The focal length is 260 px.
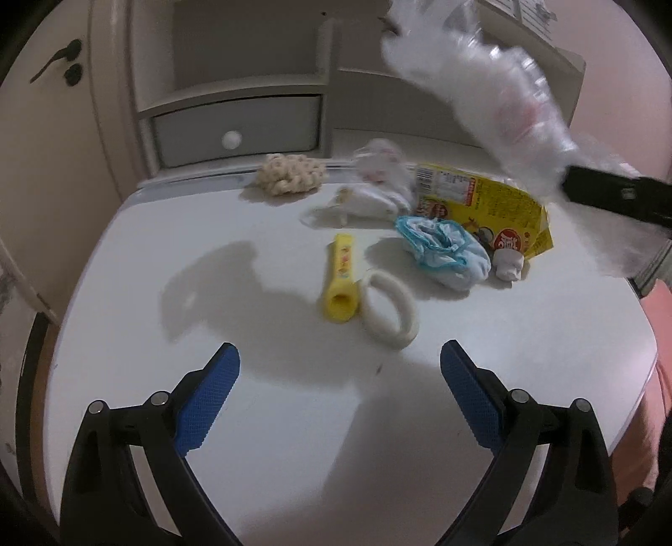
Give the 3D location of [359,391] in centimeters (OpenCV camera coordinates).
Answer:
(1.3, 6.7, 13.4)

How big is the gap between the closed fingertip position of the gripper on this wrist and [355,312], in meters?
0.042

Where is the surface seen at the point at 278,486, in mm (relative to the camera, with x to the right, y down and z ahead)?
(-29, 108, 94)

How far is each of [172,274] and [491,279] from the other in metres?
0.270

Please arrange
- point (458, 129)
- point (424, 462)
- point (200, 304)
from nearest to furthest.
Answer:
point (424, 462) < point (200, 304) < point (458, 129)

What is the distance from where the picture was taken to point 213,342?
0.472 ft

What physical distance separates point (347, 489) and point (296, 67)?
0.506m

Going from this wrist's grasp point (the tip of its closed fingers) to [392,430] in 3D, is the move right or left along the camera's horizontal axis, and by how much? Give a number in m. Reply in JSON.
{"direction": "right", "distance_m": 0.031}

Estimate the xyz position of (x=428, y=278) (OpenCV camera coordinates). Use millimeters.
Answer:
(73, 5, 196)

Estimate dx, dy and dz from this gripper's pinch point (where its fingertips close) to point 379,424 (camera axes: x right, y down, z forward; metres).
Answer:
(0.023, 0.048, -0.009)

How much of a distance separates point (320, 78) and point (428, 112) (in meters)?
0.251

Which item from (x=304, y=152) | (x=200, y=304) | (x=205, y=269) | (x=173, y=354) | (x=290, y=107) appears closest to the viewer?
(x=173, y=354)

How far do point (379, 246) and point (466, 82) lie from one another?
0.497 ft

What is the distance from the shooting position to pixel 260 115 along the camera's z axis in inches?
10.70

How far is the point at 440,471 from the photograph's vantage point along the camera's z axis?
4.02 inches

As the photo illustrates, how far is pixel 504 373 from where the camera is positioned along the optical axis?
0.470ft

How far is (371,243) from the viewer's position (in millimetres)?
216

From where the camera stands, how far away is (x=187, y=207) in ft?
0.765

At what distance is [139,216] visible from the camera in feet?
0.721

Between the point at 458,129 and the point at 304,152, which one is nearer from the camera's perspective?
the point at 304,152

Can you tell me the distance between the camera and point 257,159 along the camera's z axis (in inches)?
12.11

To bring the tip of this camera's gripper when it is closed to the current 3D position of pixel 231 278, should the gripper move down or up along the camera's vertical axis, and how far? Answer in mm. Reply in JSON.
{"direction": "up", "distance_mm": 30}

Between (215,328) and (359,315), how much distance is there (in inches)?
3.76

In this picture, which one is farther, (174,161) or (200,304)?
(174,161)

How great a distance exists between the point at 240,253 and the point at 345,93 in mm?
360

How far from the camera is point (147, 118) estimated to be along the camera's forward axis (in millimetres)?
220

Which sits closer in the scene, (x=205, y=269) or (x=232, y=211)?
(x=205, y=269)
